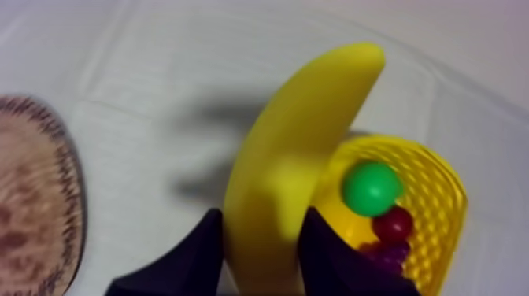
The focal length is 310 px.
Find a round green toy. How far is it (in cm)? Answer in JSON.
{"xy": [373, 187], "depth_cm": 30.3}
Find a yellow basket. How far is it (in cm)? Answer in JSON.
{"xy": [434, 198], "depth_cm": 31.2}
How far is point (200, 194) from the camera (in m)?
0.334
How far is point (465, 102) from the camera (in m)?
0.394
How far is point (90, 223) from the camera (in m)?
0.313
